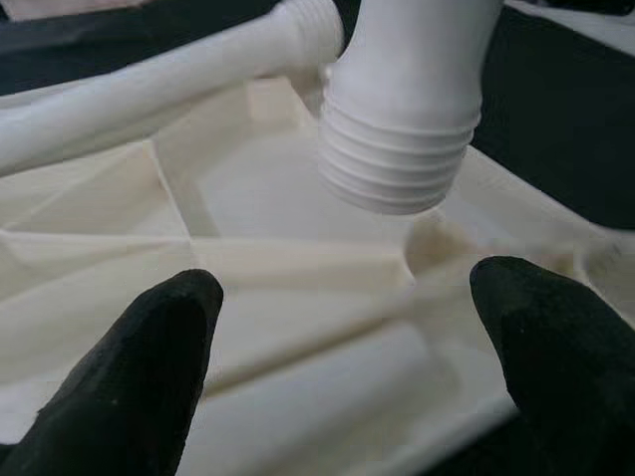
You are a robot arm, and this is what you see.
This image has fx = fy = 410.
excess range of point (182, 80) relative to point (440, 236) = 10.2 centimeters
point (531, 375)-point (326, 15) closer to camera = point (531, 375)
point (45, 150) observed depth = 24.4 centimeters
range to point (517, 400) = 7.9 centimeters
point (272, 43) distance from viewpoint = 29.9 centimeters
